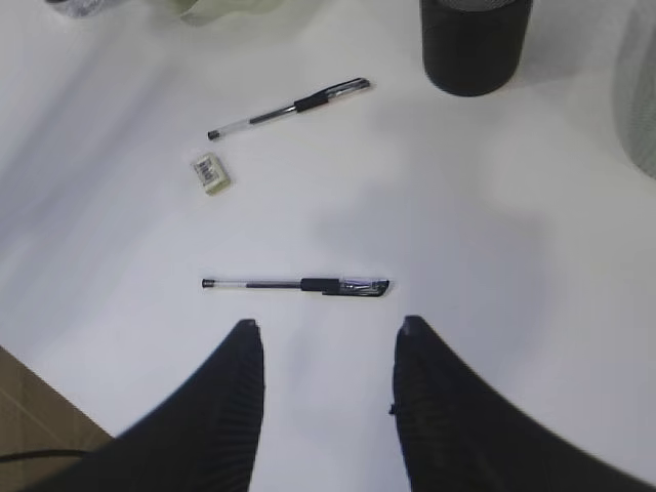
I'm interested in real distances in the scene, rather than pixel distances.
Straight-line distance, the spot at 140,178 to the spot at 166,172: 1.0 inches.
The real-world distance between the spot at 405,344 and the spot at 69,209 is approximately 17.6 inches.
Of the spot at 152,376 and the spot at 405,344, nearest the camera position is the spot at 405,344.
